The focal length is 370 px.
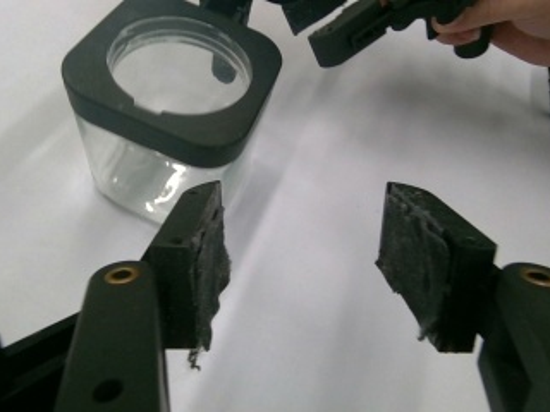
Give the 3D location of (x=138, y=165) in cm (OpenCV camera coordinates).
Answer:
(-5.8, -1.7, 15.6)

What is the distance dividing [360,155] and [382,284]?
9.2cm

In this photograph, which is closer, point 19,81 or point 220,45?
point 220,45

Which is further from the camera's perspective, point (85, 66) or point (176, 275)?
point (85, 66)

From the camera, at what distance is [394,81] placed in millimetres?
312

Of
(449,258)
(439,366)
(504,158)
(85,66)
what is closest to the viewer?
(449,258)

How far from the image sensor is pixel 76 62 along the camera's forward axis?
0.135m

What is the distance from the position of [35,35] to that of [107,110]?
169mm

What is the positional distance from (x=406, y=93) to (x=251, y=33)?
184mm

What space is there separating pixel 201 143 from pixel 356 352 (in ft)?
0.439

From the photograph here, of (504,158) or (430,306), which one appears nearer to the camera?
(430,306)

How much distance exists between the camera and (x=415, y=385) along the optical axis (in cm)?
19.2

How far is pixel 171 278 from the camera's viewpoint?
0.074 m

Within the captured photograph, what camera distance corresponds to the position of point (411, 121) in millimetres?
293

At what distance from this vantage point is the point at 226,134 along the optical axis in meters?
0.136

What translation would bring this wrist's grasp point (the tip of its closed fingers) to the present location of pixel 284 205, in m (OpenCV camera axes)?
(-0.002, -0.003, 0.114)

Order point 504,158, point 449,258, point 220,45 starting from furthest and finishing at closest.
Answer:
point 504,158, point 220,45, point 449,258

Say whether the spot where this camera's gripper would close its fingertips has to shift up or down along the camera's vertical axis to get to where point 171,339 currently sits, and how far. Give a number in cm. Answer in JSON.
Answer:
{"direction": "down", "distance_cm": 2.5}

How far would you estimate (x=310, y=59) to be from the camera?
298 millimetres

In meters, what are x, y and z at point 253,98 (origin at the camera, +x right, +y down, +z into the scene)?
(-0.009, -0.043, 0.149)

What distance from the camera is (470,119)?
1.028ft

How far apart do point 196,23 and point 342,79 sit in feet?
0.525

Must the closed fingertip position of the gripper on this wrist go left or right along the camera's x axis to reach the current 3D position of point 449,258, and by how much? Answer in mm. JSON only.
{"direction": "right", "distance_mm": 28}

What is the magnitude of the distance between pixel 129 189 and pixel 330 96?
0.560 feet

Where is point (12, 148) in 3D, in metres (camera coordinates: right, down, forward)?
(-0.143, -0.031, 0.199)

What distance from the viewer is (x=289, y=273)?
0.672 feet

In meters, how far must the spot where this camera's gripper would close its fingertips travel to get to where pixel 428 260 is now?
0.040
